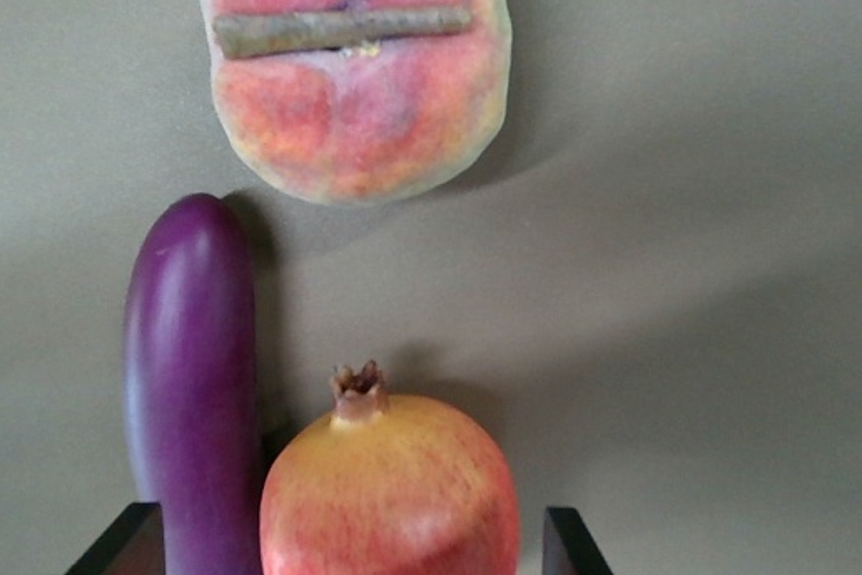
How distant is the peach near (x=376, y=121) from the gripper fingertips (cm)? 9.9 centimetres
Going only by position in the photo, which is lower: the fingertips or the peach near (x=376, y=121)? the fingertips
